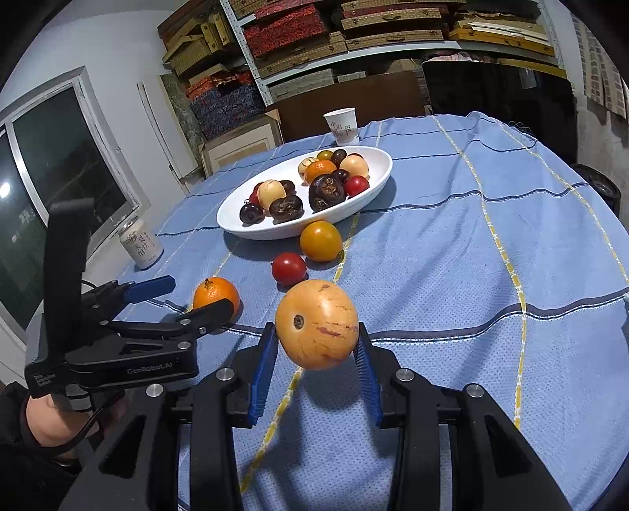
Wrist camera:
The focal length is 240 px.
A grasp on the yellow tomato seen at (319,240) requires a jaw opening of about 3.7 centimeters.
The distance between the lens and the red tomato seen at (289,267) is 20.8 centimeters.
